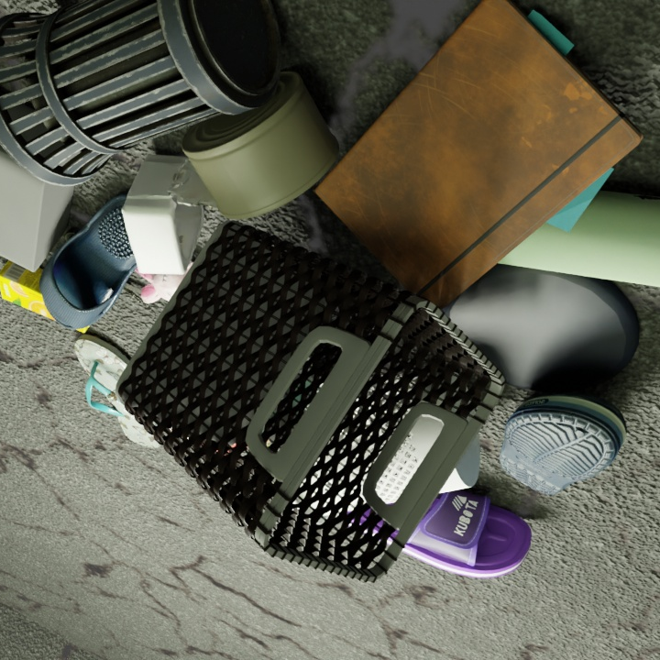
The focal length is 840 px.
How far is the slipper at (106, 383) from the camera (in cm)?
131.7
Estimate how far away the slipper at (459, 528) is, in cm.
115.9
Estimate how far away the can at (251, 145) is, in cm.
77.0
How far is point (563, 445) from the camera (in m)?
0.89
